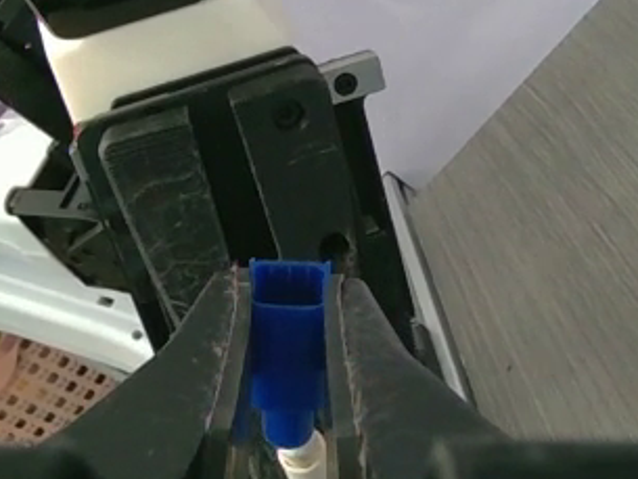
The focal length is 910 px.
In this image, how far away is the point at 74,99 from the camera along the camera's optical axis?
22.1 centimetres

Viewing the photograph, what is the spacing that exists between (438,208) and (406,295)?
0.46 m

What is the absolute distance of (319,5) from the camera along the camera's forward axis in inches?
27.83

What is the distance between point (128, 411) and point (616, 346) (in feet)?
1.38

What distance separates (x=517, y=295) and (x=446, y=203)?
0.15 meters

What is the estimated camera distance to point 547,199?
0.59 meters

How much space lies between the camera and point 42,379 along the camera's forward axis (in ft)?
3.16

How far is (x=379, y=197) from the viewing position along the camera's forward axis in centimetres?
24.2

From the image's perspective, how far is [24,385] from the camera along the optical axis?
964 mm

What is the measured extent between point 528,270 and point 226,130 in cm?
39.2

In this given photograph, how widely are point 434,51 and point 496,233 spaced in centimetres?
19.3

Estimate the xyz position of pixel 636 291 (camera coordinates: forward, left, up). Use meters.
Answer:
(0.479, -0.167, -0.027)

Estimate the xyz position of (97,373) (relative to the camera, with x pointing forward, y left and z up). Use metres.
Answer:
(0.972, 0.236, -0.142)

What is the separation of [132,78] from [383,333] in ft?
0.42

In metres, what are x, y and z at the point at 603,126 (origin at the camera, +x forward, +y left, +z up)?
(0.580, -0.183, 0.073)

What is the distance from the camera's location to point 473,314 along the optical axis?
23.07 inches

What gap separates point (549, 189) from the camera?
23.32 inches

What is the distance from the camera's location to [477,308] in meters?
0.59
